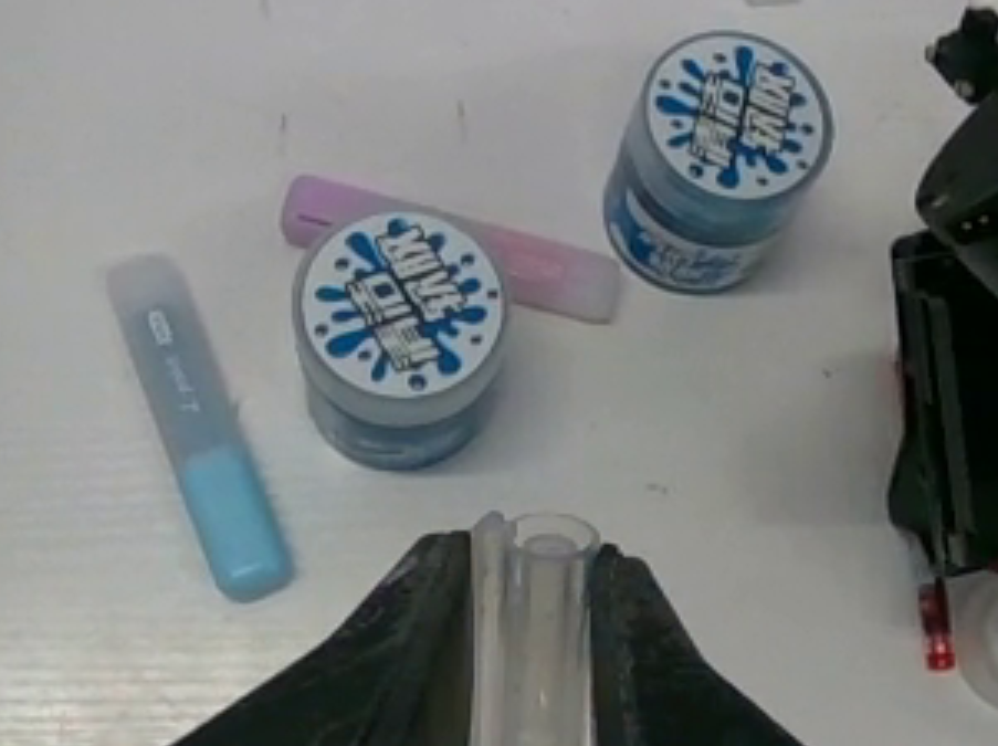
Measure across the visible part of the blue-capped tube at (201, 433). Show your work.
True size ~ 12.0 cm
Edge pixels: (137, 261), (262, 596)
Size in pixels = sqrt((262 - 137)**2 + (596 - 261)**2) = 358 px
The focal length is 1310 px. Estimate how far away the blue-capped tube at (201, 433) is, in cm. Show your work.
Distance from the camera = focal length * true size / size in pixels = 1310 * 12.0 / 358 = 43.9 cm
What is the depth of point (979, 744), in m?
0.437
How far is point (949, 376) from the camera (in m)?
0.351
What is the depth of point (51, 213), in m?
0.442
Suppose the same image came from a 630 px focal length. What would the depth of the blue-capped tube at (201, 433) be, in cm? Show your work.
Distance from the camera = focal length * true size / size in pixels = 630 * 12.0 / 358 = 21.1 cm
